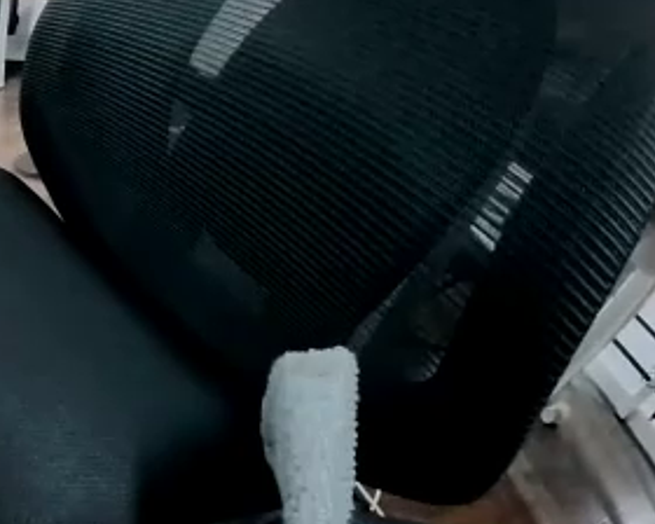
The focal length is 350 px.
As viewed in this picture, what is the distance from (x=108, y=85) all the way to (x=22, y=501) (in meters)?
0.254

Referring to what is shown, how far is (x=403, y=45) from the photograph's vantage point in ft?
0.514

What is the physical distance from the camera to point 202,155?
0.195 meters

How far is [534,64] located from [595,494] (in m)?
1.355

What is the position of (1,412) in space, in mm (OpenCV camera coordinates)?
(-149, 61, 114)

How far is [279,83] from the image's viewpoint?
0.177 m

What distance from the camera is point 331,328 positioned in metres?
0.171

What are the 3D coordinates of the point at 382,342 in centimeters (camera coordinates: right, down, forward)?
(2.6, 3.7, 16.1)

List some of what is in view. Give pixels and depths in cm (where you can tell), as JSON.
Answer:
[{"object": "cloth", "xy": [316, 450], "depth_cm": 8.0}, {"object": "black mesh backrest", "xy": [389, 50]}]

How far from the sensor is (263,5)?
0.597ft

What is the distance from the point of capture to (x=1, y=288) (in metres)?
0.174

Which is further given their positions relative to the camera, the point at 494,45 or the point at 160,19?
the point at 160,19

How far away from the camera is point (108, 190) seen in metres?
0.232

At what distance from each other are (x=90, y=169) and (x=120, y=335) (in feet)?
0.437

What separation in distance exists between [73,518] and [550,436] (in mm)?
1374

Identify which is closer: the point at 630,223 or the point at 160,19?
the point at 630,223

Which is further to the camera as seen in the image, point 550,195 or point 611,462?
point 611,462

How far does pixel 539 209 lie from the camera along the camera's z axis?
12.9 centimetres
